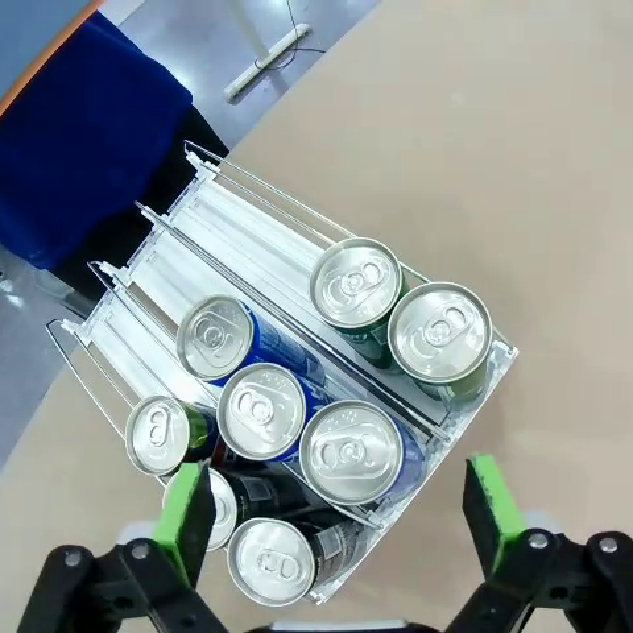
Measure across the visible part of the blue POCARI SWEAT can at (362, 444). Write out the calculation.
Actual span ≈ 5.0 cm
Edges: (362, 401), (362, 503)
Span in the image = 503 − 401 = 102 px
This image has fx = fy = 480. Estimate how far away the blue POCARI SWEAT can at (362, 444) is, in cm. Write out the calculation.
Depth = focal length × actual span / span in the image = 480 × 5.0 / 102 = 23.5 cm
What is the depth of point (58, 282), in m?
1.180
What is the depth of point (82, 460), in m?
0.439
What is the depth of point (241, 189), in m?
0.472
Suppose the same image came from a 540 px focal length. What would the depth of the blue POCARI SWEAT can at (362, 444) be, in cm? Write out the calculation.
Depth = focal length × actual span / span in the image = 540 × 5.0 / 102 = 26.5 cm
